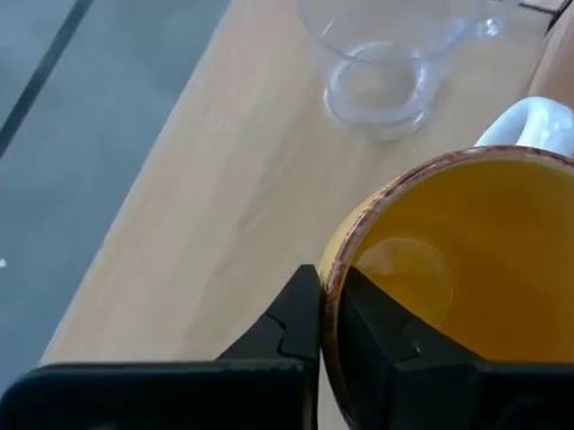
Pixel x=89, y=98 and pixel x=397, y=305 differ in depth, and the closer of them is pixel x=397, y=305.
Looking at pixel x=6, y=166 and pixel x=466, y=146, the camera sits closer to pixel x=466, y=146.
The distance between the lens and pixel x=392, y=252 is 13.7 centimeters.
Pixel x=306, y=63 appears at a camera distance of 25.6 centimeters.
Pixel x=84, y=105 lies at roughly 126.5 centimeters from the camera.
